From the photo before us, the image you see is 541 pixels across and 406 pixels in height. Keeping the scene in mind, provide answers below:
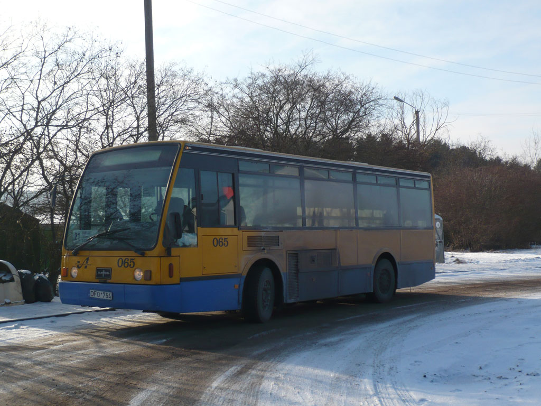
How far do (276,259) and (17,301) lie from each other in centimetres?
576

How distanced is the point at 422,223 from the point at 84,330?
9.02 meters

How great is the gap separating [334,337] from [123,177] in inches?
166

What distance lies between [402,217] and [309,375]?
27.8 ft

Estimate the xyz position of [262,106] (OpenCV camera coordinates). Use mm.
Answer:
(-356, -4484, 27531)

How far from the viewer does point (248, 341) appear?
28.9 feet

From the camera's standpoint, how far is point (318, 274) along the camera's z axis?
1178 cm

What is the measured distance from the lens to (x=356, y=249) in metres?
12.9

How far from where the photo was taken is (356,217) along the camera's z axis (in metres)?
13.0

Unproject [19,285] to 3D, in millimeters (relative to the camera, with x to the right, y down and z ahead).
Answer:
(-5260, 1735, 12422)

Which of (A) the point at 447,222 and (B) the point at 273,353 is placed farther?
(A) the point at 447,222

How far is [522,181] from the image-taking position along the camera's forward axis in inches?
1563

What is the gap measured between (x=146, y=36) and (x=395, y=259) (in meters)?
8.37

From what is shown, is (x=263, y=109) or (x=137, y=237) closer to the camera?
(x=137, y=237)

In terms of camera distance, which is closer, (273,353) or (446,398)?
(446,398)

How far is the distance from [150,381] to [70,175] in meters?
11.1

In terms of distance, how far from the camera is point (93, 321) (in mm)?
10664

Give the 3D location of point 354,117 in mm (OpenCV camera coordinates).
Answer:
(4030, -4080, 28312)

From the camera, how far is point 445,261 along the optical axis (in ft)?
92.3

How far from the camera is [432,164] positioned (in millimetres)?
59875

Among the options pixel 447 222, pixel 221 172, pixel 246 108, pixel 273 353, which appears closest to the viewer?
pixel 273 353

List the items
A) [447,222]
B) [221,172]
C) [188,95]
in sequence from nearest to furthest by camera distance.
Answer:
[221,172], [188,95], [447,222]

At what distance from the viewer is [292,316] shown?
37.9ft
